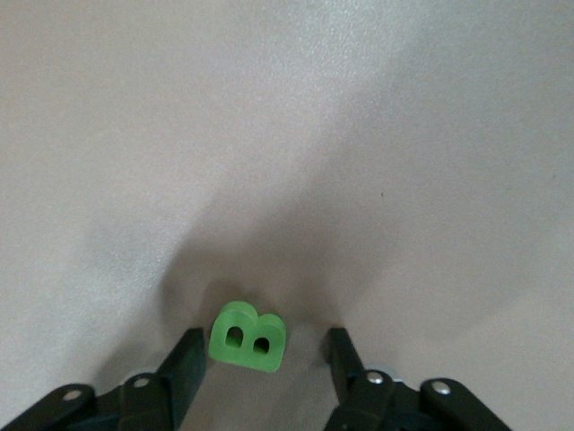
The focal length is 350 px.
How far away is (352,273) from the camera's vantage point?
0.472 ft

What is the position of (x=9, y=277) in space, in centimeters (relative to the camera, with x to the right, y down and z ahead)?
(-11.8, 2.6, 14.5)

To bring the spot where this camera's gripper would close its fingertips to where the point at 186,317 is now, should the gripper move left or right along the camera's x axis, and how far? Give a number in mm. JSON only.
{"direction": "left", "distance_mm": 33}

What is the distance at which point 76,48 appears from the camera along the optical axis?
128mm

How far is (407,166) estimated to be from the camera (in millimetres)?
135

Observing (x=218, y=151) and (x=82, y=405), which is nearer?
(x=82, y=405)

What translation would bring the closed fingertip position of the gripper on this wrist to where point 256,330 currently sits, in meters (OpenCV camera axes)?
(-0.002, -0.014, -0.026)

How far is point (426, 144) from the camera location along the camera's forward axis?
134 mm

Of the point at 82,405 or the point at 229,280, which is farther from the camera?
the point at 229,280

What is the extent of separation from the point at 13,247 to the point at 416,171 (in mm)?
167

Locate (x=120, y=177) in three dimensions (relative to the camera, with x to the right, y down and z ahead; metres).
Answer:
(-0.067, -0.016, 0.137)

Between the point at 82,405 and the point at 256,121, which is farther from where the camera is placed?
the point at 256,121

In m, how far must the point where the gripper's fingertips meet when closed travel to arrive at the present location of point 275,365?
0.024

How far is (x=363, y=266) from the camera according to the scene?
5.63 inches

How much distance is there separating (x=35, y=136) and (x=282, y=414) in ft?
0.512

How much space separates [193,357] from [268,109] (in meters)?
0.103

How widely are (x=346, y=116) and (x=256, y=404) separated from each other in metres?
0.130

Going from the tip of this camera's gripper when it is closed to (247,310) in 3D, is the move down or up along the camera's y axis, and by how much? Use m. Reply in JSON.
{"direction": "up", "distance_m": 0.022}

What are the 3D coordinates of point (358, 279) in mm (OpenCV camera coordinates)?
(29, 26, 144)

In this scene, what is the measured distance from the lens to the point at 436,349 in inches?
5.90

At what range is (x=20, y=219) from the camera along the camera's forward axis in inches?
5.53

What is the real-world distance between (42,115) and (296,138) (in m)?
0.098

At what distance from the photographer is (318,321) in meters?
0.148

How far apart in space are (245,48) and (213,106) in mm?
24

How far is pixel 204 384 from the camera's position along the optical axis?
0.154 metres
